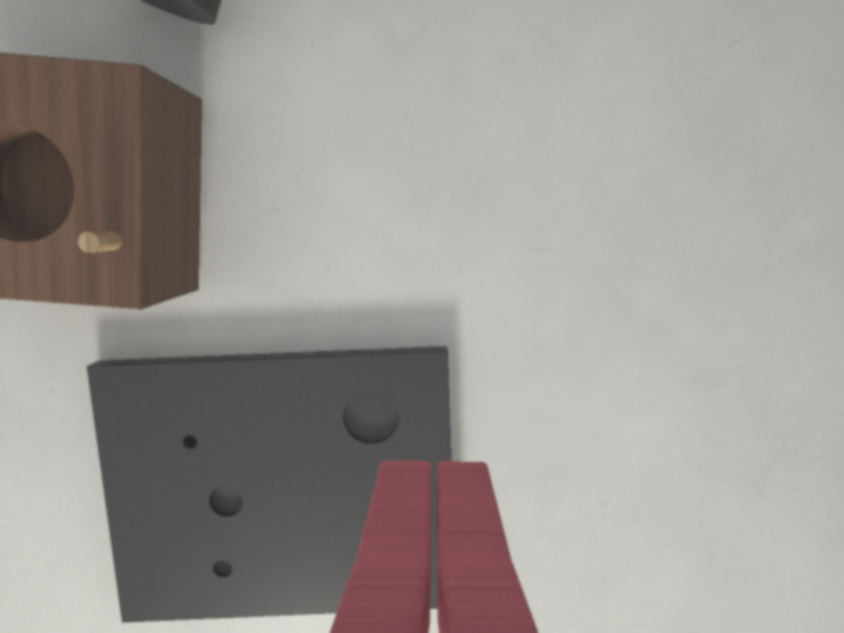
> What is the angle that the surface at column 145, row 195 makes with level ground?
Approx. 88 degrees.
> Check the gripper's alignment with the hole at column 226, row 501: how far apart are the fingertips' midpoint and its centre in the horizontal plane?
Approx. 120 mm.
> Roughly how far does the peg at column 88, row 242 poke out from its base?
Approx. 16 mm.
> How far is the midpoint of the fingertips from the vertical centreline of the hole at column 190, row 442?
Approx. 117 mm.
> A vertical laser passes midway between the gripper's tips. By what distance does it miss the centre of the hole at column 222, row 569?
Approx. 147 mm.
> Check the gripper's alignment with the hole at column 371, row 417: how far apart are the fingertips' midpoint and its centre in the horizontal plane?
Approx. 43 mm.
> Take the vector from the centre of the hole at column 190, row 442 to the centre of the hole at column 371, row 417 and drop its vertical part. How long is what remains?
Approx. 84 mm.
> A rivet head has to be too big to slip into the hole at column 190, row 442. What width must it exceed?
Approx. 7 mm.
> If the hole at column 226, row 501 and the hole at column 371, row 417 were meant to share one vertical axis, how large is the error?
Approx. 80 mm.
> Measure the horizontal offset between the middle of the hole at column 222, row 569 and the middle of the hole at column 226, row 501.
Approx. 35 mm.
